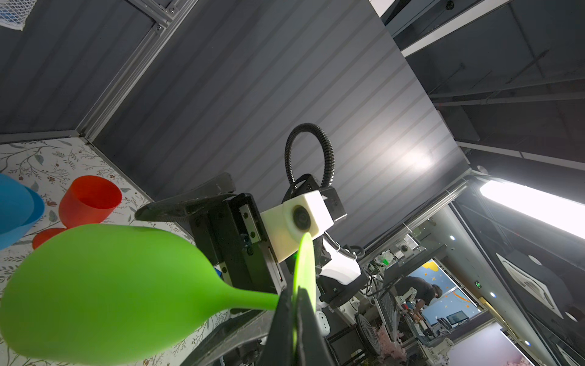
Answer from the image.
Question: Tell me the distance from the camera to point (115, 144). Report lengths in m. Roughly is fine. Leave out the unit.
Answer: 0.73

Question: What's the depth to point (473, 69) in m? Roughly is fine. Leave out the unit.
Answer: 2.74

Question: Depth of point (401, 177) from the viewer in m? Roughly is fine. Leave out the unit.
Answer: 0.75

Question: Depth difference? point (453, 191) vs. point (77, 316). Report lengths in m. Roughly is fine. Leave out the unit.
Answer: 0.64

